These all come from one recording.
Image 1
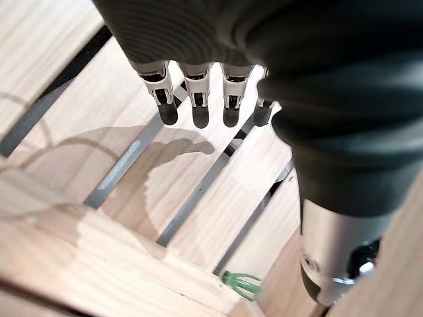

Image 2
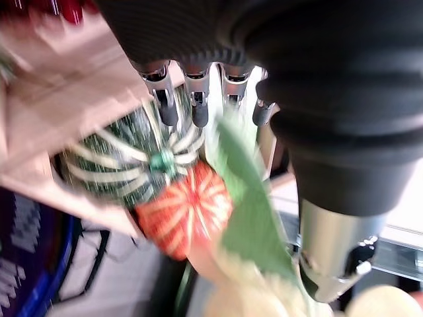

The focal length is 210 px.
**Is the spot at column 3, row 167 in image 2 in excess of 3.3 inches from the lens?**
yes

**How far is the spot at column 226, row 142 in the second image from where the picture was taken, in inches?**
about 6.4 inches

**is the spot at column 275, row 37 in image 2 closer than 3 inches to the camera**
yes

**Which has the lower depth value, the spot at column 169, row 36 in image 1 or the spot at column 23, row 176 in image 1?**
the spot at column 169, row 36 in image 1

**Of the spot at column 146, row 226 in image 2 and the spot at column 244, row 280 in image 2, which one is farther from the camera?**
the spot at column 146, row 226 in image 2

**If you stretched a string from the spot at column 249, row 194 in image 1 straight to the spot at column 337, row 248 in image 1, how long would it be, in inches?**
about 6.8 inches

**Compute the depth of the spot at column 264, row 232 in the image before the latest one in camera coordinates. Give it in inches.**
about 9.6 inches

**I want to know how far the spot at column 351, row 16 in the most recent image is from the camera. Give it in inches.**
about 1.4 inches

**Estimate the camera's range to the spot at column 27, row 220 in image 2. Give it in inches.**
about 13.7 inches

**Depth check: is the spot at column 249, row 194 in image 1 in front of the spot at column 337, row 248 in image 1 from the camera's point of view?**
no

